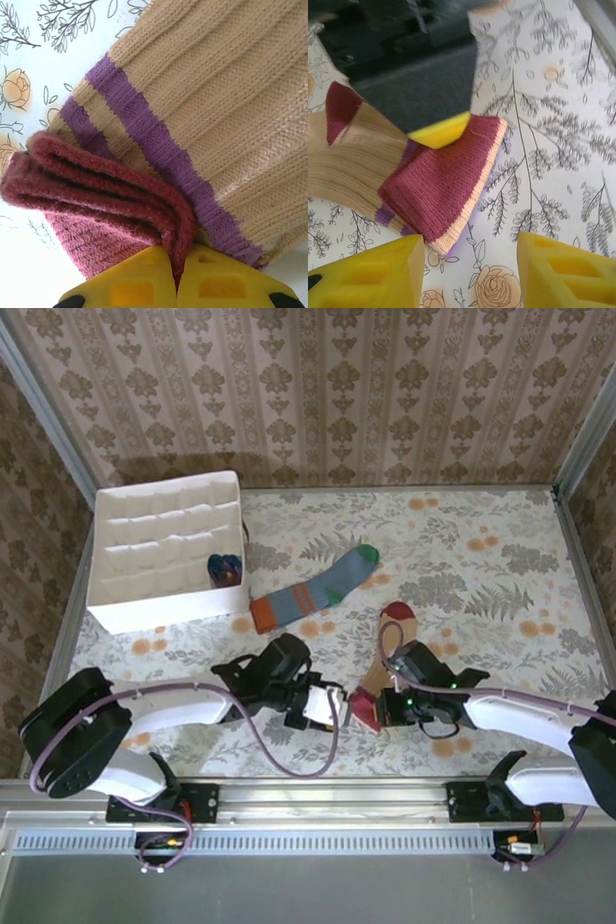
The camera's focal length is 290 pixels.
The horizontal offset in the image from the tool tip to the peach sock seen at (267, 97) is 2.1 centimetres right.
